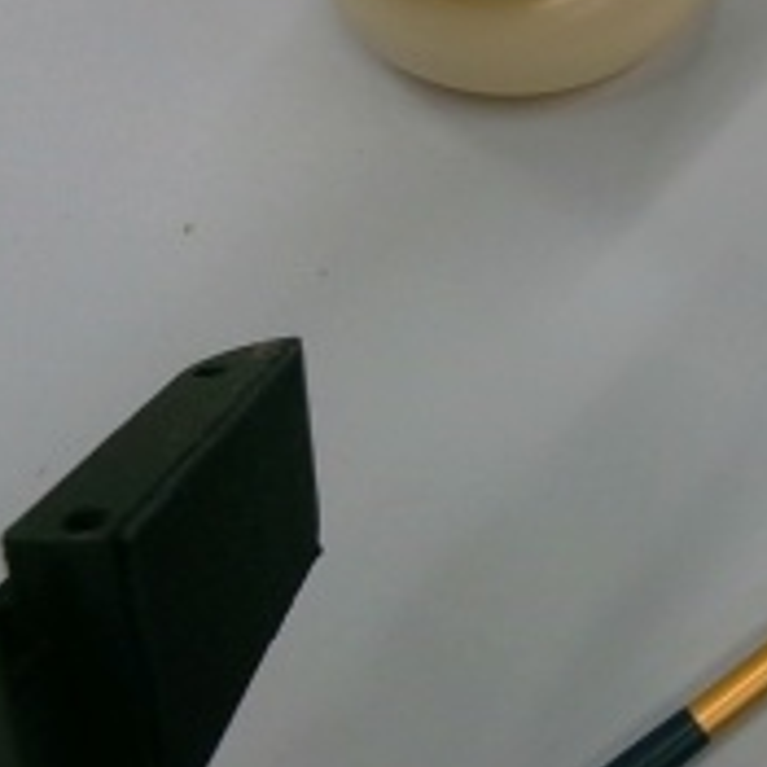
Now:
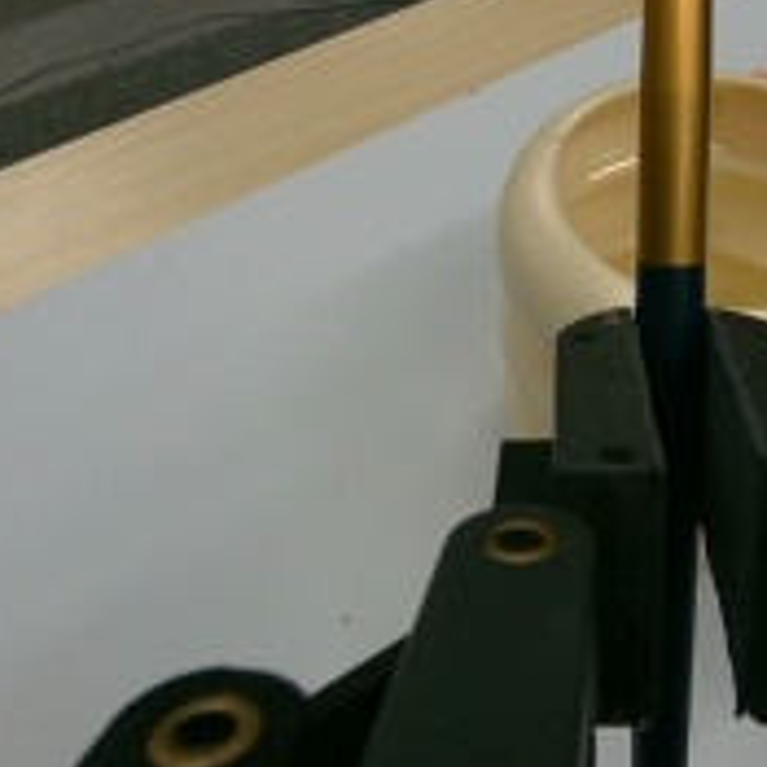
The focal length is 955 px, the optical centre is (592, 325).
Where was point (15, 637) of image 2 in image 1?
out of view
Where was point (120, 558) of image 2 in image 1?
out of view
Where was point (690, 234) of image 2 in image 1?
moved
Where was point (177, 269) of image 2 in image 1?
out of view
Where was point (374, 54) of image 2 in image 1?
out of view
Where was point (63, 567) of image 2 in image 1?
out of view
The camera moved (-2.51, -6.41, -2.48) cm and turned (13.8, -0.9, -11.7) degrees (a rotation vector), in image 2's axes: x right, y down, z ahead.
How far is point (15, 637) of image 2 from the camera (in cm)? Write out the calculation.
In image 1: out of view, so can't triangulate
Depth by eye: about 24.2 cm
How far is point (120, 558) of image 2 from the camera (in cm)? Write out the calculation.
In image 1: out of view, so can't triangulate
Depth by eye: about 25.8 cm
